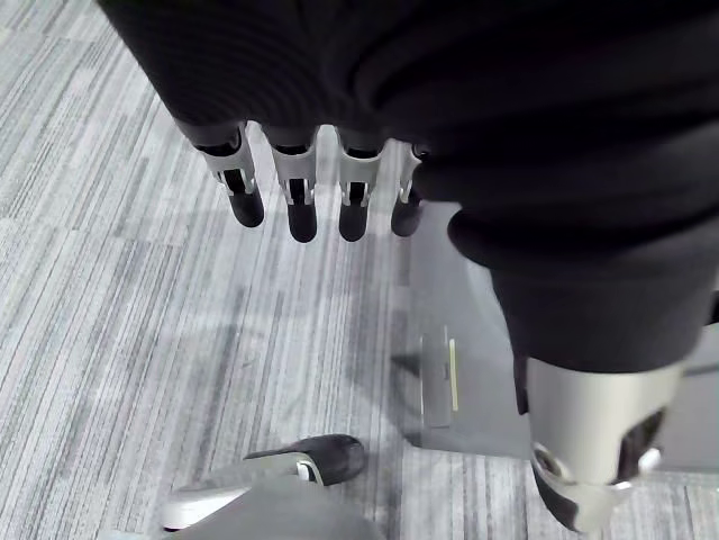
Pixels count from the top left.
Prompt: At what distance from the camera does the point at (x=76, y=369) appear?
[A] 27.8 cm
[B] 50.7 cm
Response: [B]

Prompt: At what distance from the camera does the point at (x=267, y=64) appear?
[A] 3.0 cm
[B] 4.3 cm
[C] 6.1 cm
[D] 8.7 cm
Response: [C]

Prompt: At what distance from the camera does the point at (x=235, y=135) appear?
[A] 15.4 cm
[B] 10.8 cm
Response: [B]

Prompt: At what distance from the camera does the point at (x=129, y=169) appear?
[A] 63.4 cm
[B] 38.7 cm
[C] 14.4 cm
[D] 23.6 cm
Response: [A]

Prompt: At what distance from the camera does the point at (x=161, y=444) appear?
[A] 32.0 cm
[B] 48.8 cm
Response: [B]

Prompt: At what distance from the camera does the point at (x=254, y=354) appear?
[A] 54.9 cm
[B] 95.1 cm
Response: [A]

